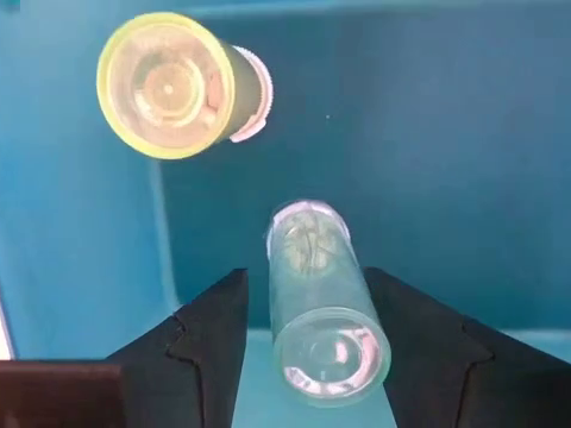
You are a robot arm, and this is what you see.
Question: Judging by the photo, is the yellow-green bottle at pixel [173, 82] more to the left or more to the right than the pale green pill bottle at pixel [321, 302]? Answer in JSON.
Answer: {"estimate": "left"}

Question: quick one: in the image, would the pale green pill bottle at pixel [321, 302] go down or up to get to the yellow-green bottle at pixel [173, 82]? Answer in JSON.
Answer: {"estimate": "up"}

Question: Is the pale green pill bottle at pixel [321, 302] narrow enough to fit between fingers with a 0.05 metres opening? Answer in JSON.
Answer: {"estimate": true}

